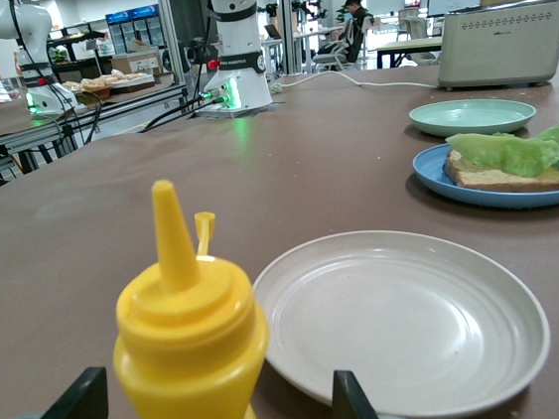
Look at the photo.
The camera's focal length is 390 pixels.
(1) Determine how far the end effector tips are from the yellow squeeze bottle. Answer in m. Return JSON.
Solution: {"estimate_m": 0.07}
